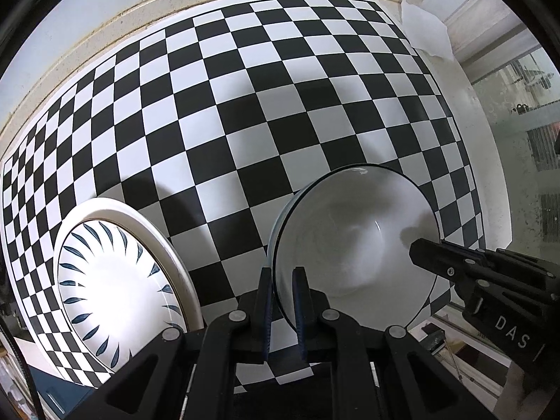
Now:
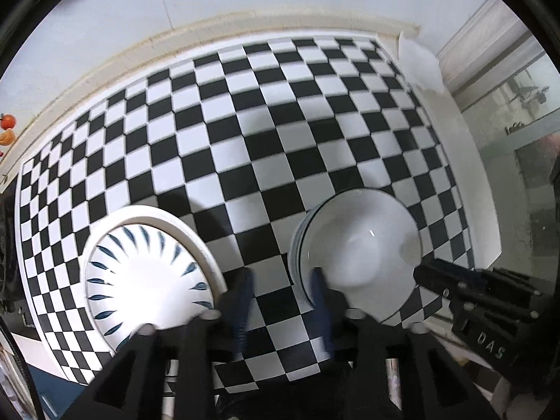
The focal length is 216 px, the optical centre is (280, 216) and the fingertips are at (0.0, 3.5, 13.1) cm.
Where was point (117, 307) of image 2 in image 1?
[92, 310]
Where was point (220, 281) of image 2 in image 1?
[186, 282]
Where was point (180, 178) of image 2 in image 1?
[146, 161]
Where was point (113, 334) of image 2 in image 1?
[92, 338]
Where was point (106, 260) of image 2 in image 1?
[74, 260]
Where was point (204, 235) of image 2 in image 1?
[172, 226]
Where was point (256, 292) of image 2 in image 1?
[236, 291]
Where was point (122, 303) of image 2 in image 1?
[96, 305]
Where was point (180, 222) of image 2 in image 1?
[140, 216]
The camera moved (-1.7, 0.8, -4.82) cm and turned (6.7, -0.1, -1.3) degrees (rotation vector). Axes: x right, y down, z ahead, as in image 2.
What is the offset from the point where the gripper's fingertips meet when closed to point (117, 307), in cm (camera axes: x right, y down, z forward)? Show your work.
Same point in image 1: (92, 310)
Lens distortion: too large to triangulate
Depth ≈ 20.7 cm
Right of the camera ≈ -21.8 cm
Down from the camera ≈ 12.2 cm
From the fingertips = (right, down, depth) − fingertips = (-21.8, 12.2, 20.7) − (0.0, 3.5, 13.1) = (-21.8, 8.7, 7.6) cm
If I closed now, would that point be between the fingertips? no
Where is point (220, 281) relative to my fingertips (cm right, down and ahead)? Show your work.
Same point in image 1: (186, 282)
Lens distortion: too large to triangulate
Depth ≈ 20.5 cm
Right of the camera ≈ -6.1 cm
Down from the camera ≈ 6.5 cm
From the fingertips = (right, down, depth) − fingertips = (-6.1, 6.5, 20.5) − (0.0, 3.5, 13.1) = (-6.1, 3.0, 7.4) cm
If I closed now, would that point be between the fingertips? no
